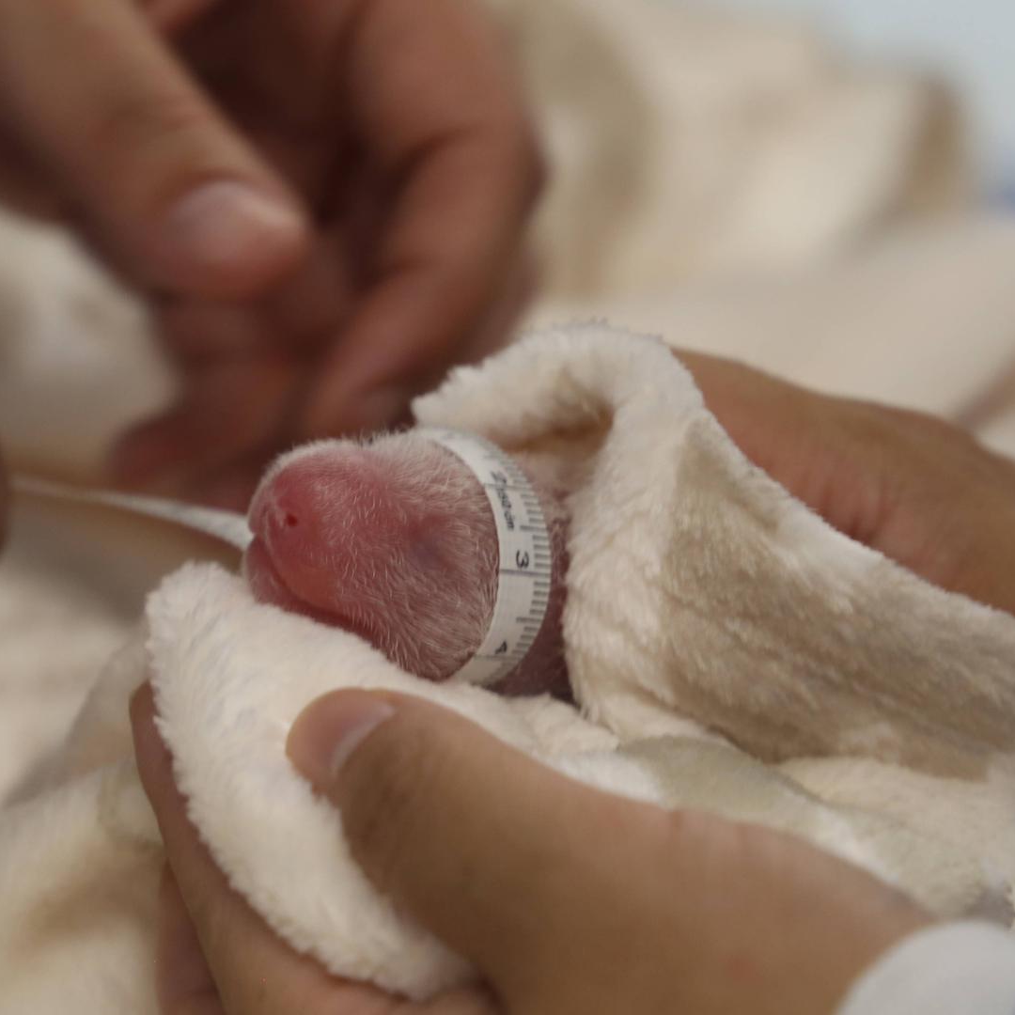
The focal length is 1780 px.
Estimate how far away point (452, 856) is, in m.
0.188
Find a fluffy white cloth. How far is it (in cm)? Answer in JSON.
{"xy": [654, 687], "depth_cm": 22.5}
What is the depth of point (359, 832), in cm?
19.4
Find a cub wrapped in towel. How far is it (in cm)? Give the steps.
Pixel: (403, 554)
Edge pixels: (259, 488), (558, 625)
Size in pixels = sqrt((558 - 259)^2 + (625 - 488)^2) = 329 px
Physical size ≈ 4.0 cm
Depth = focal length * physical size / size in pixels = 1780 * 4.0 / 329 = 21.6 cm
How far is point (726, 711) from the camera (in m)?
0.227
